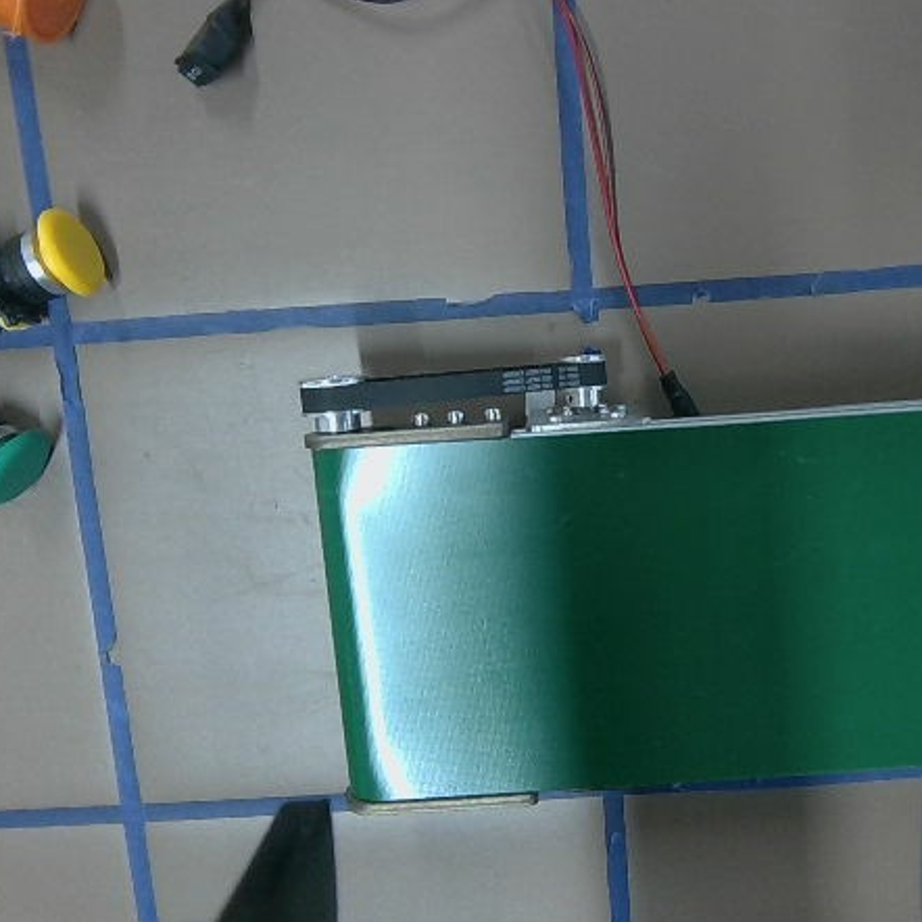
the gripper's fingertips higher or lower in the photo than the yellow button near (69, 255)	Lower
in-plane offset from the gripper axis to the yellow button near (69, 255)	Left 9 inches, then up 5 inches
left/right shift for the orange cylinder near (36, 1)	Left 9 inches
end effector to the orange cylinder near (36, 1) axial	10 inches
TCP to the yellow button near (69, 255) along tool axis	11 inches
